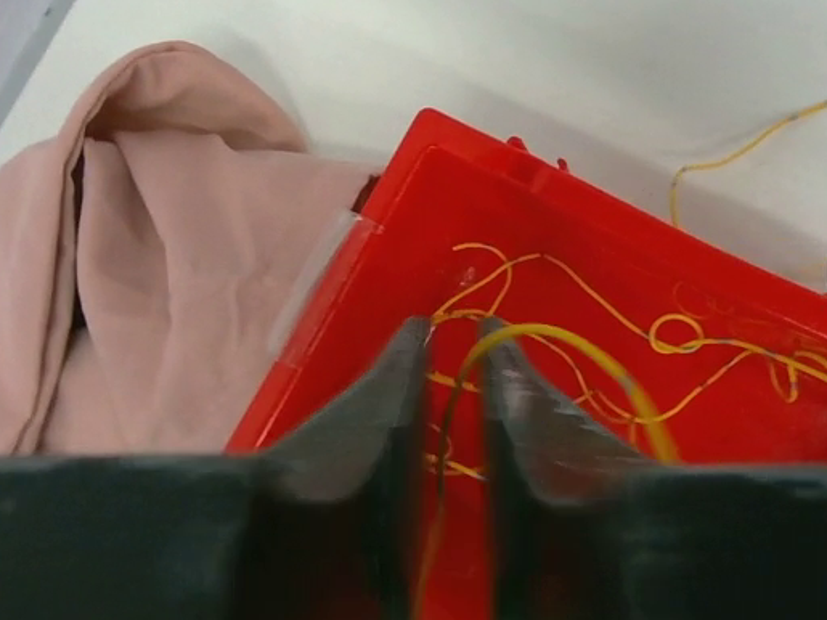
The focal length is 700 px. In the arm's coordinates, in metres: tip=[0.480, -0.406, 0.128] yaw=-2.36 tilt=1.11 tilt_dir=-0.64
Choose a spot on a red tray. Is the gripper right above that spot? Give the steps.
Red tray: at (468, 188)
Going straight down, the gripper lands at: (542, 352)
Gap right in the picture ~ -0.010 m
Gap up in the picture ~ 0.045 m
Picture right, in the arm's axes = (cos(yaw), sin(yaw)) = (cos(-2.36), sin(-2.36)) = (-0.710, -0.704)
Picture up, in the arm's axes = (-sin(yaw), cos(yaw)) = (0.704, -0.710)
Move = gap right * picture right + gap up * picture up = -0.010 * (-0.710, -0.704) + 0.045 * (0.704, -0.710) = (0.039, -0.025) m
New position = tip + move = (0.480, -0.406) + (0.039, -0.025) = (0.519, -0.431) m
Length of the move = sqrt(0.039**2 + (-0.025)**2) = 0.046 m
Lined up (within 0.02 m)? 0.046 >= 0.02, so no
